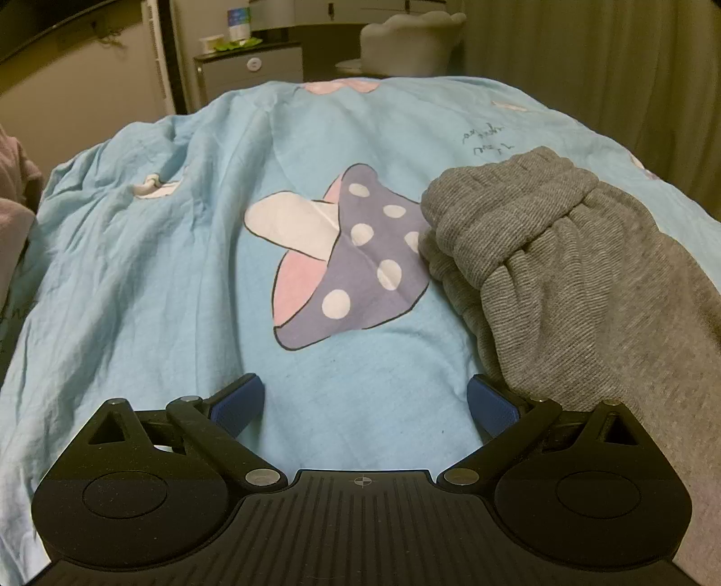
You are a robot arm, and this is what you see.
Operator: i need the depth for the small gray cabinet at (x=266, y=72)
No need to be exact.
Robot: 1.03 m
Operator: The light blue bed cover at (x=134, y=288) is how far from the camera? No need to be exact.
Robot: 0.16 m
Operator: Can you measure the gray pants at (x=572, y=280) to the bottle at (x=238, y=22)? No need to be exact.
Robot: 1.49 m
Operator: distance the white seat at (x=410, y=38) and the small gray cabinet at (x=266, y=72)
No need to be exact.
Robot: 0.56 m
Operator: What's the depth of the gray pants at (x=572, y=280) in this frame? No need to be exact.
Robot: 0.12 m
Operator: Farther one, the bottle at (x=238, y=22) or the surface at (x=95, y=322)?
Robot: the bottle at (x=238, y=22)
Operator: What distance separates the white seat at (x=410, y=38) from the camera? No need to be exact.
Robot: 0.98 m
